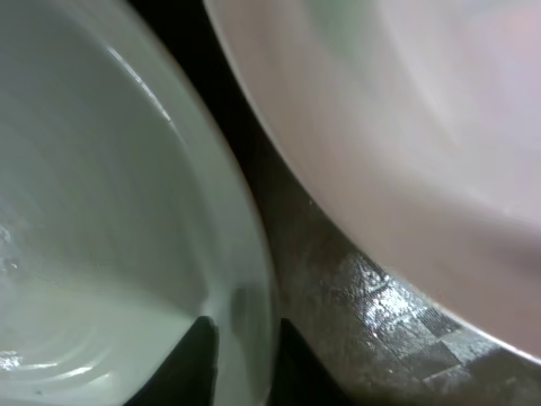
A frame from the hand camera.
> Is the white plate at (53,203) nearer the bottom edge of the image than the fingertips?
no
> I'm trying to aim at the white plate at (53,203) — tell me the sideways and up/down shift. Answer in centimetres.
4.6 left, 3.3 up
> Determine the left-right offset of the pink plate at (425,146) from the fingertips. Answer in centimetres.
3.5 right
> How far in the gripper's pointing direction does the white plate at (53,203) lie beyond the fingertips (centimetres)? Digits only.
0.9
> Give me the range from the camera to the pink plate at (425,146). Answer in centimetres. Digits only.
6.9
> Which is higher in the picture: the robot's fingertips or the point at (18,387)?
the robot's fingertips
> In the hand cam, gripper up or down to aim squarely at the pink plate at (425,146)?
up
